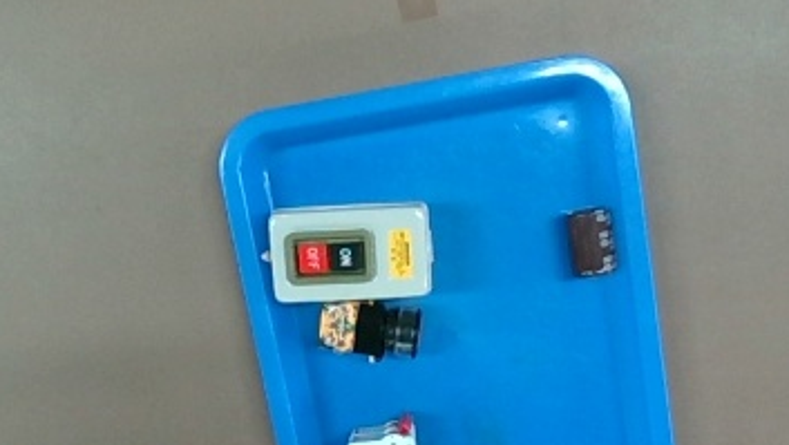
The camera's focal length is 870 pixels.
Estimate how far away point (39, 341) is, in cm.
60.4
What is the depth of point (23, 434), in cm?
61.8
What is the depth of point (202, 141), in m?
0.576
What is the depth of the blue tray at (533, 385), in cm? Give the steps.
Real size ~ 26.1 cm
Opposite edges: (260, 359), (652, 293)
Size in pixels = sqrt((652 - 260)**2 + (359 - 293)**2) = 398 px
Distance from the camera = focal length * real size / size in pixels = 870 * 26.1 / 398 = 57.1 cm
